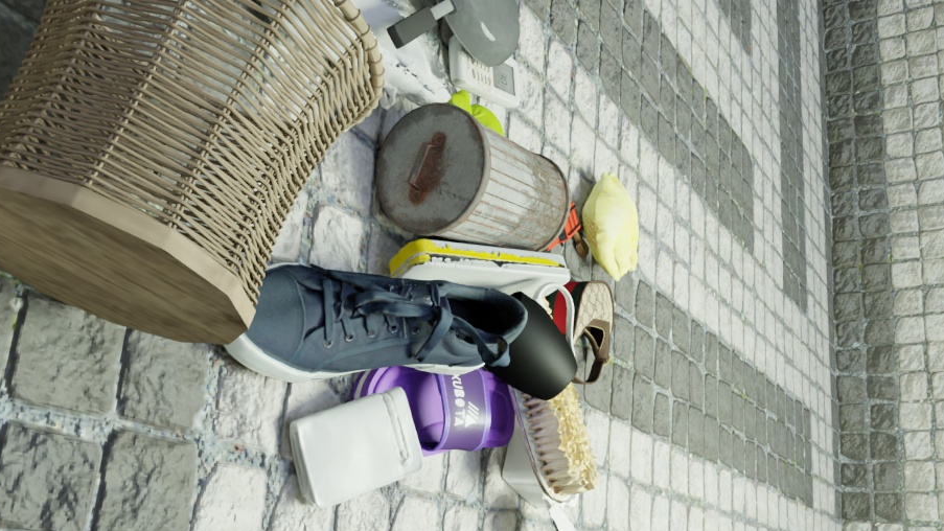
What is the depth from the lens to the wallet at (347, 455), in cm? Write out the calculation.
Edge pixels: (295, 470), (416, 429)
True span parallel to the image plane ≈ 11.4 cm
Apparent span = √((416 - 295)² + (470 - 429)²) = 128 px
Focal length ≈ 960 px
Depth = focal length × true span / apparent span = 960 × 11.4 / 128 = 85.5 cm
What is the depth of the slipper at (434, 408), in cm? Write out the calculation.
Edge pixels: (353, 398), (513, 403)
True span parallel to the image plane ≈ 16.4 cm
Apparent span = √((513 - 353)² + (403 - 398)²) = 160 px
Depth = focal length × true span / apparent span = 960 × 16.4 / 160 = 98.4 cm
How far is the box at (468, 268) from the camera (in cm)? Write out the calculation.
Edge pixels: (392, 258), (570, 279)
True span parallel to the image plane ≈ 18.8 cm
Apparent span = √((570 - 392)² + (279 - 258)²) = 179 px
Depth = focal length × true span / apparent span = 960 × 18.8 / 179 = 100.8 cm
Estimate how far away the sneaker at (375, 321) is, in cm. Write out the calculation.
Edge pixels: (253, 317), (509, 348)
True span parallel to the image plane ≈ 22.1 cm
Apparent span = √((509 - 253)² + (348 - 317)²) = 258 px
Depth = focal length × true span / apparent span = 960 × 22.1 / 258 = 82.2 cm
